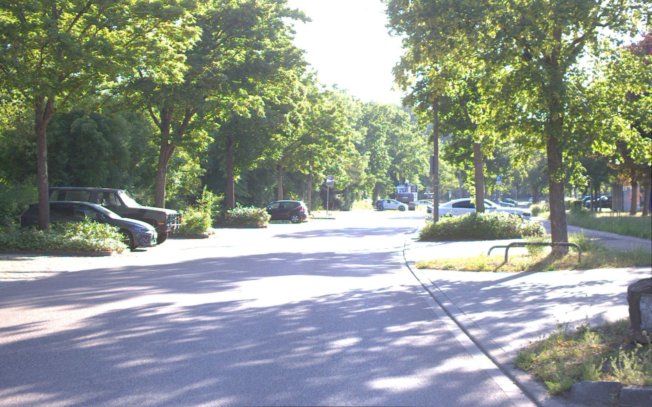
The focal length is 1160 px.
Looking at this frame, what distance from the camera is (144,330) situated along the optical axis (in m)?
12.5

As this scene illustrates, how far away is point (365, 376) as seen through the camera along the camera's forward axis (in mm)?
9583

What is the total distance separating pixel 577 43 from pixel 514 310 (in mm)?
11510

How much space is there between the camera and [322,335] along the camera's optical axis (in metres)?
12.3

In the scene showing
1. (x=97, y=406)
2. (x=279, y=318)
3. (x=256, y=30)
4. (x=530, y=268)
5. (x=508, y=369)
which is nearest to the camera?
(x=97, y=406)

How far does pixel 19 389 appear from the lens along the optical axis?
29.0ft

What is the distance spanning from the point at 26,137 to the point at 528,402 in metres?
43.0

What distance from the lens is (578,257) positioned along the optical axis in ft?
77.0

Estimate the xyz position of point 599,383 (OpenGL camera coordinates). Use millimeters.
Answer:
(1986, -1319, -8383)

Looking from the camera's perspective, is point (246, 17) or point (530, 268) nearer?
point (530, 268)

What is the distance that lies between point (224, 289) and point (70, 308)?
304 cm

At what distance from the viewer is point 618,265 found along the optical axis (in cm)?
2221

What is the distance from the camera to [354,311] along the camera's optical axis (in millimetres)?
14914

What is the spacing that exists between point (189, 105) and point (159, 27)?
15885mm

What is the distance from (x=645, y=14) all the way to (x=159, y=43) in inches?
548

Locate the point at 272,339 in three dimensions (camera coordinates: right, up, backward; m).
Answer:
(-0.53, -1.43, -11.98)

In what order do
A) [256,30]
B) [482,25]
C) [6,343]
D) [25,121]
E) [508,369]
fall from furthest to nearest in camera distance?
[25,121] → [256,30] → [482,25] → [6,343] → [508,369]

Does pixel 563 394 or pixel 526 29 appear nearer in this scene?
pixel 563 394

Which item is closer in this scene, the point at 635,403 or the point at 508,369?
the point at 635,403

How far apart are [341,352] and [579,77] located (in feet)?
45.1

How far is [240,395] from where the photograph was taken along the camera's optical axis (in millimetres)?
8520

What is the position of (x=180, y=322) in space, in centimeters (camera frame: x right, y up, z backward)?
(-164, -140, -1333)

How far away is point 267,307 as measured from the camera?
50.3 ft
